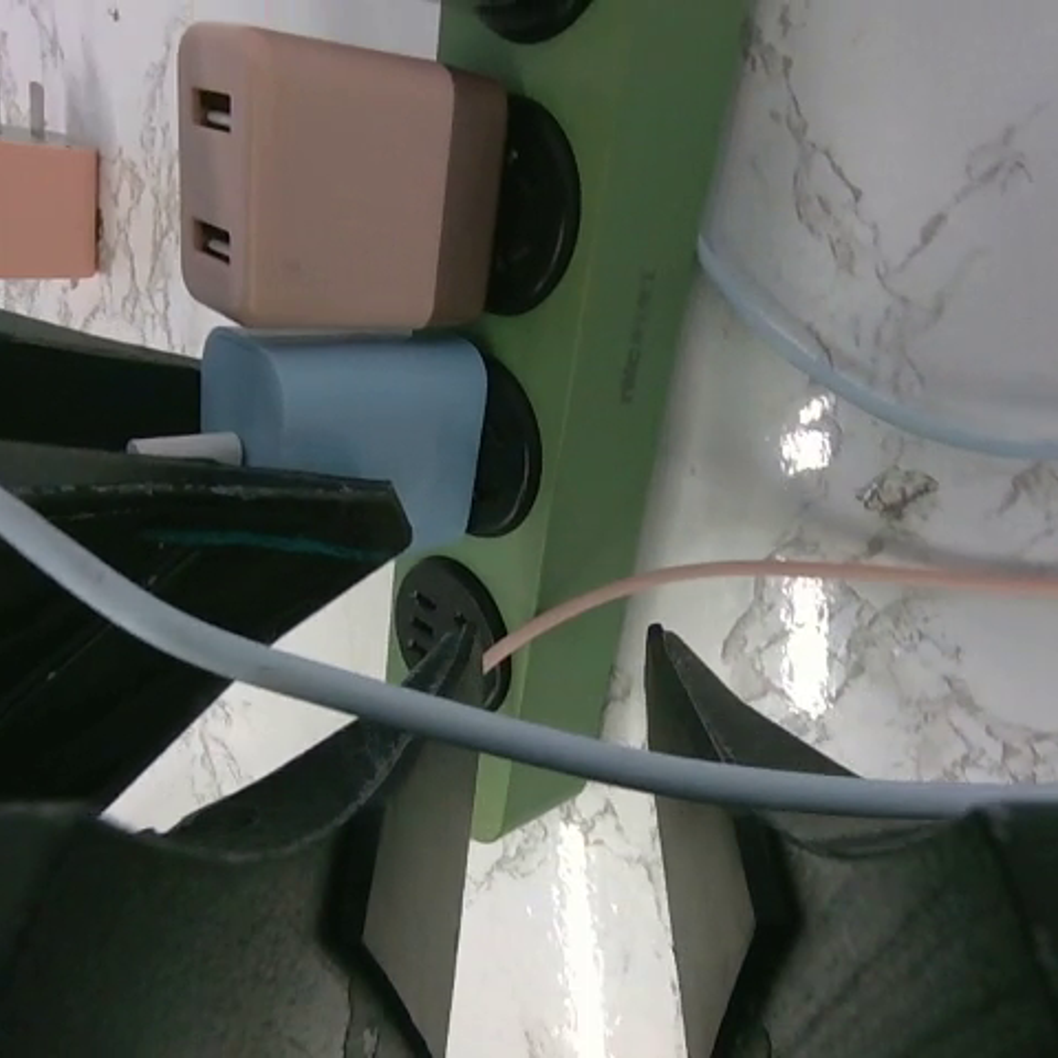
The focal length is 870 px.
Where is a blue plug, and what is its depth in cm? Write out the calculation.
Position in the image: (347, 419)
Edge pixels: (239, 436), (479, 445)
Apparent span = sqrt((479 - 239)^2 + (445 - 436)^2) = 240 px
Real span ≈ 4.1 cm
Distance = focal length * real span / apparent span = 870 * 4.1 / 240 = 14.9 cm
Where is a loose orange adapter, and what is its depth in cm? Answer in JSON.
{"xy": [12, 195], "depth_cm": 26.2}
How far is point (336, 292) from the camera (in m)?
0.129
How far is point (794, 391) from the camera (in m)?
0.163
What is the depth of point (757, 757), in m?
0.091
